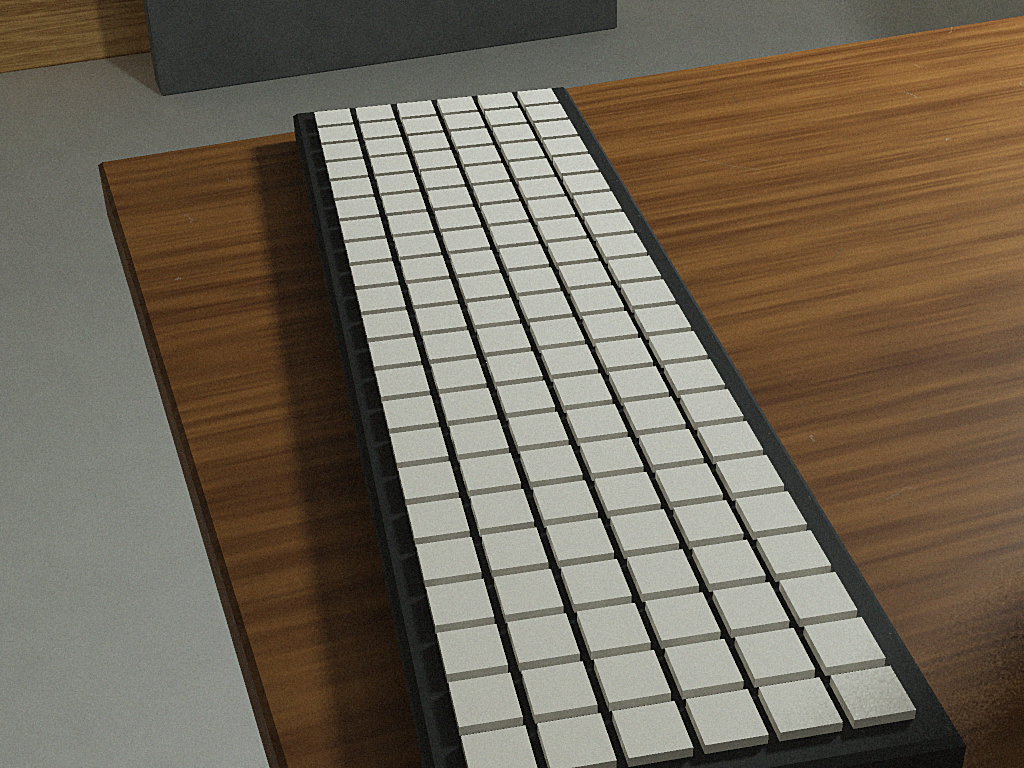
1. Depth estimate for the spot at 673,744, please. (in m) A rough figure will do. Leave out the unit.
0.37
2. If you measured from the camera, would the spot at 100,333 or the keyboard at pixel 580,469 be closer?
keyboard at pixel 580,469
3. The spot at 1021,733 or the spot at 52,406, which one's closer?
spot at 1021,733
4. Is the spot at 748,689 out past 0.2 meters from the camera?
yes
5. What is the distance between the camera and the spot at 531,70 in m? A rough figure will do. Leave out the unit.
2.88
